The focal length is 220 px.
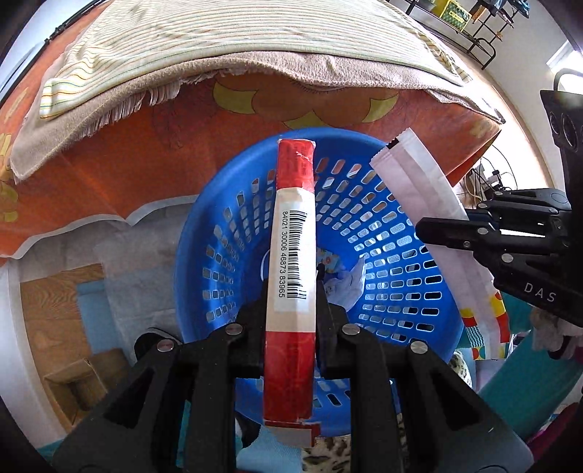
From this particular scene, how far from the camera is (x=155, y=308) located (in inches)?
12.60

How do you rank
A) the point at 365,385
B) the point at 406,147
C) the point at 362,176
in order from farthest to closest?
the point at 362,176
the point at 406,147
the point at 365,385

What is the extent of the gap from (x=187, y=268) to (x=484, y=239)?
0.18 metres

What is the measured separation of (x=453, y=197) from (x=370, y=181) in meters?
0.11

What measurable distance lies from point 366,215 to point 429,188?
0.515 feet

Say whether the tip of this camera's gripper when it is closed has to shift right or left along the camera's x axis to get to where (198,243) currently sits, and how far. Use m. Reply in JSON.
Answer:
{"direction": "left", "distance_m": 0.062}

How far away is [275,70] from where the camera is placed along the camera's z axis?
11.2 cm

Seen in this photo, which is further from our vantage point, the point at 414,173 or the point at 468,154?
the point at 468,154

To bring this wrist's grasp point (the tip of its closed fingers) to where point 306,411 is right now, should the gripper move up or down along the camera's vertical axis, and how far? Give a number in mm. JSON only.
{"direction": "down", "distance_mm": 28}

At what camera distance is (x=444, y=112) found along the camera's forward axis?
194 mm

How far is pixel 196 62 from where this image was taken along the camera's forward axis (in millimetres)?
94

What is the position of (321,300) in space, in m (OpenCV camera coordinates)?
(0.013, 0.031, 0.093)

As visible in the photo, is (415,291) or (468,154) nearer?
(415,291)

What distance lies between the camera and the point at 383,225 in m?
0.26

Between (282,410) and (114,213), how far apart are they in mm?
275

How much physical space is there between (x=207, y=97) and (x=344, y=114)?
0.12 meters

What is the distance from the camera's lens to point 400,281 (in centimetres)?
25.4

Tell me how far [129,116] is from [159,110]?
0.077ft

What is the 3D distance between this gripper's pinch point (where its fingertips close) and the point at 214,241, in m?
0.08

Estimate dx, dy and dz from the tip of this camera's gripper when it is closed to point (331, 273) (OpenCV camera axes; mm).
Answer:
(68, 42, 255)

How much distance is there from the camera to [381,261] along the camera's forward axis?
0.29 m

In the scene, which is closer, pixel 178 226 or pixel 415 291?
pixel 415 291

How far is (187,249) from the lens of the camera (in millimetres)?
129

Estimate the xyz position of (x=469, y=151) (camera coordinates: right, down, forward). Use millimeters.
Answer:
(314, -138, 288)

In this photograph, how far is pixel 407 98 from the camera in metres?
0.17

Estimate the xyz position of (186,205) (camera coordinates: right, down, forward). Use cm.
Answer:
(-18.6, -4.2, 36.2)

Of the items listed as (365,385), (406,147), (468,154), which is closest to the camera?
(365,385)
